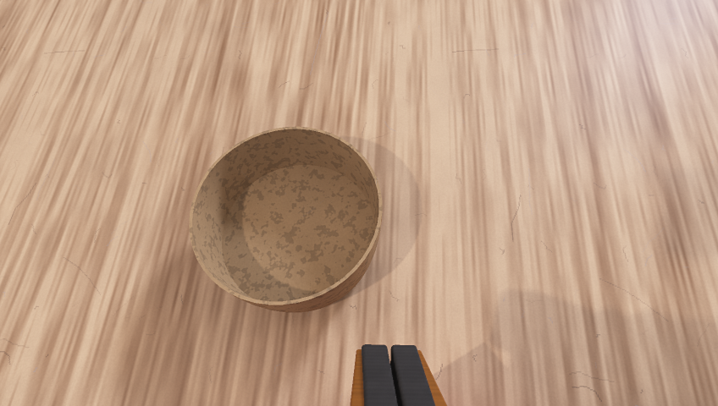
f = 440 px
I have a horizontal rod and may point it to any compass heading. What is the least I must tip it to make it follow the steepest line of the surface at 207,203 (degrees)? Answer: 86°.
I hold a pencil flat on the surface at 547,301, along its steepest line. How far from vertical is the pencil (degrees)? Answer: 90°.
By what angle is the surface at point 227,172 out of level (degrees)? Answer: 86°.
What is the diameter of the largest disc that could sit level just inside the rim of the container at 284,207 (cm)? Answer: 8.3 centimetres.
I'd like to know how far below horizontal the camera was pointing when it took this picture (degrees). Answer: 65°.
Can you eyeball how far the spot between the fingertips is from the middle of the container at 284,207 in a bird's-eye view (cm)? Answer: 8.8 centimetres.
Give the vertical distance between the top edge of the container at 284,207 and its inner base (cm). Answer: 3.0 centimetres.
